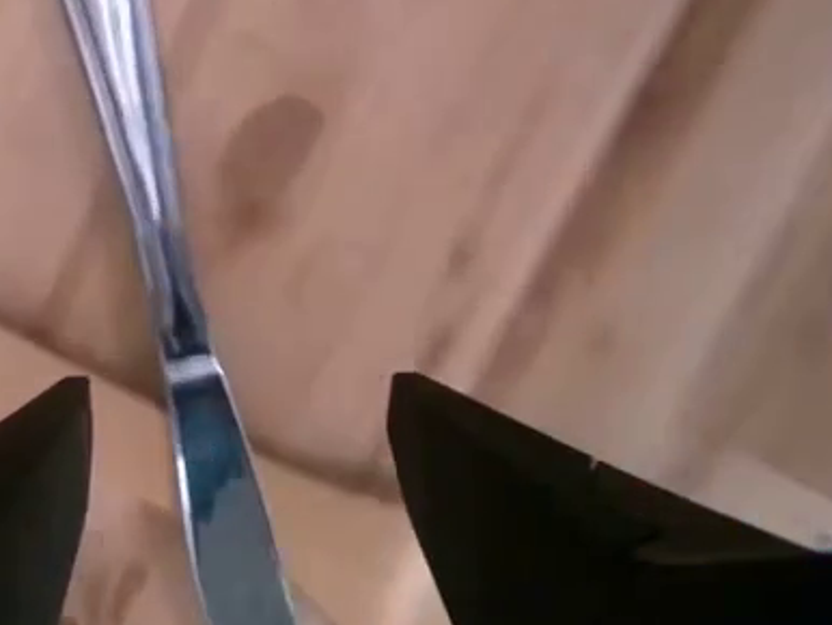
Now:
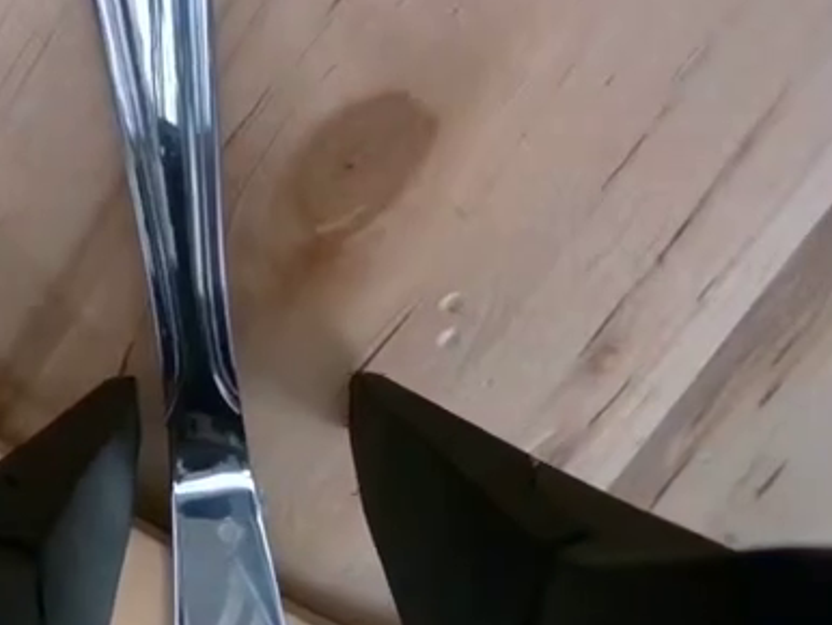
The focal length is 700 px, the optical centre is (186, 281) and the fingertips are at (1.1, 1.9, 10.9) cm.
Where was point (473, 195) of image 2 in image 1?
[350, 161]
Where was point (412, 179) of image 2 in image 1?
[307, 155]
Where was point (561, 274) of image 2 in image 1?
[421, 209]
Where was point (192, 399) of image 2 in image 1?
[173, 323]
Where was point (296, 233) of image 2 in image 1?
[233, 200]
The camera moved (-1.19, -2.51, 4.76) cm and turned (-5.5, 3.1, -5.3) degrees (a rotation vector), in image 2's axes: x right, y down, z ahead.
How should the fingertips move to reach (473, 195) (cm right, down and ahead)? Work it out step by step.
In image 1: (350, 161)
Lens distortion: small
With the camera's turn undone = (350, 161) rotated by (5.5, -3.1, 5.3) degrees = (327, 107)
Parallax in x = 327 - 473 = -146 px
Pixels from centre = 327 - 186 = 141 px
Depth = (focal length * move right - pixels from centre * move ahead) / parallax = (700 * (-1.19) - 141 * 4.76) / (-146) = (-833 - 671.16) / (-146) = -1504.16 / (-146) = 10.3 cm
Right of the camera = (x - centre x) * depth / focal length = (473 - 186) * 10.3 / 700 = 4.2 cm
Down from the camera = (y - centre y) * depth / focal length = (195 - 281) * 10.3 / 700 = -1.3 cm
From the fingertips = (right, down, depth) - fingertips = (4.2, -1.3, 10.3) - (1.1, 1.9, 10.9) = (3.1, -3.2, -0.6) cm
If I closed now, would that point be between the fingertips? no
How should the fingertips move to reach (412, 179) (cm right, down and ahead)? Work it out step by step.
In image 1: (307, 155)
Lens distortion: small
With the camera's turn undone = (307, 155) rotated by (5.5, -3.1, 5.3) degrees = (285, 96)
Parallax in x = 285 - 412 = -127 px
Pixels from centre = 285 - 186 = 99 px
Depth = (focal length * move right - pixels from centre * move ahead) / parallax = (700 * (-1.19) - 99 * 4.76) / (-127) = (-833 - 471.24) / (-127) = -1304.24 / (-127) = 10.3 cm
Right of the camera = (x - centre x) * depth / focal length = (412 - 186) * 10.3 / 700 = 3.3 cm
Down from the camera = (y - centre y) * depth / focal length = (179 - 281) * 10.3 / 700 = -1.5 cm
From the fingertips = (right, down, depth) - fingertips = (3.3, -1.5, 10.3) - (1.1, 1.9, 10.9) = (2.2, -3.4, -0.6) cm
If I closed now, would that point be between the fingertips? no
